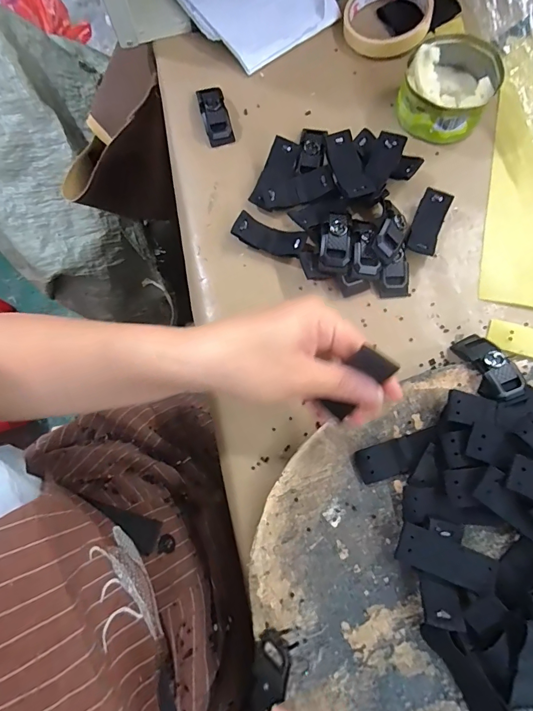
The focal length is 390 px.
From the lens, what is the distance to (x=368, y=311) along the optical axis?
34.3 centimetres

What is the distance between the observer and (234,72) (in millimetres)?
414

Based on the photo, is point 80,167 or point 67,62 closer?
point 80,167

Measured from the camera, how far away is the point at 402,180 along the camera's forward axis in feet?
1.194

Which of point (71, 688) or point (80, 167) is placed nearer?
point (71, 688)

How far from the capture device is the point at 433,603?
10.06 inches

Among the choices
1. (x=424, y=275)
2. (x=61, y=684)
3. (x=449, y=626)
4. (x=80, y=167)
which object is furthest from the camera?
(x=80, y=167)

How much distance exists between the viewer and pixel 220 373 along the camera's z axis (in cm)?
22.5

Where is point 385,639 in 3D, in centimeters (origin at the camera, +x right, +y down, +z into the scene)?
(8.1, 19.4, 26.9)

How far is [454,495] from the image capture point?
0.888ft

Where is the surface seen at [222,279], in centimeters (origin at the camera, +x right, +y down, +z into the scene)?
(-4.1, -6.9, 35.9)

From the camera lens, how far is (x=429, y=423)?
0.994ft

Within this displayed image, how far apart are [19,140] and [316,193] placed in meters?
0.673

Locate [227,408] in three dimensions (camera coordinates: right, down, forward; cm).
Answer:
(-3.2, 4.3, 32.3)

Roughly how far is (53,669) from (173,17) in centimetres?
57.5

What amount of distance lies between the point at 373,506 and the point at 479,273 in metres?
0.225

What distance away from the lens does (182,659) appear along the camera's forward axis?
311 mm

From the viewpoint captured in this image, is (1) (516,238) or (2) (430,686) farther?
(1) (516,238)

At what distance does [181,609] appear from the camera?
0.314 meters

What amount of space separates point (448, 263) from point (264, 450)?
23.2cm

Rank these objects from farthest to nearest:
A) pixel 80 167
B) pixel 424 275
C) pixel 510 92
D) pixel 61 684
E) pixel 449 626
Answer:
pixel 80 167
pixel 510 92
pixel 424 275
pixel 449 626
pixel 61 684

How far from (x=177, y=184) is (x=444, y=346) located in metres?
0.299

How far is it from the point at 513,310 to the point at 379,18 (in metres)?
0.360
